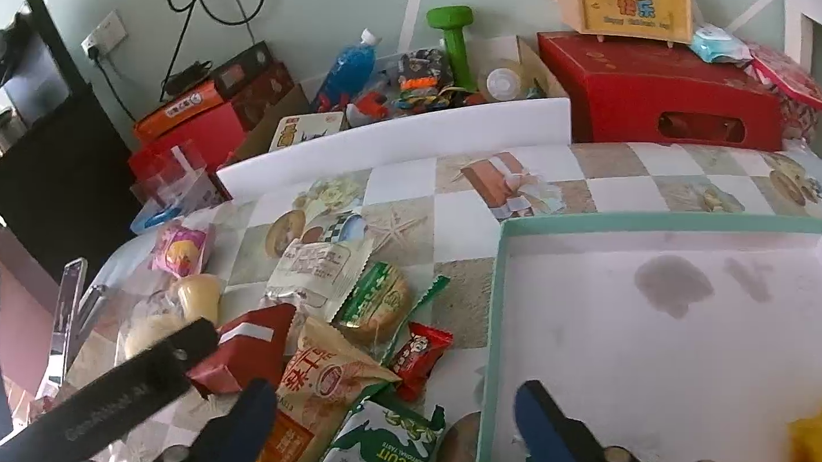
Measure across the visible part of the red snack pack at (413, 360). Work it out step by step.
Actual span ≈ 2.1 cm
Endpoints: (396, 353), (432, 369)
Span in pixels = √((432 − 396)² + (369 − 353)²) = 39 px
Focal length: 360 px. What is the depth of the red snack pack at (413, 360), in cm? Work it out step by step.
Depth = focal length × actual span ÷ span in pixels = 360 × 2.1 ÷ 39 = 19.4 cm
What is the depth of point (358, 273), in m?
0.226
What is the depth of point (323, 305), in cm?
21.8
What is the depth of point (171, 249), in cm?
29.9
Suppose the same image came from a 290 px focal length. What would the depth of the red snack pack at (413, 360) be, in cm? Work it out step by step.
Depth = focal length × actual span ÷ span in pixels = 290 × 2.1 ÷ 39 = 15.6 cm
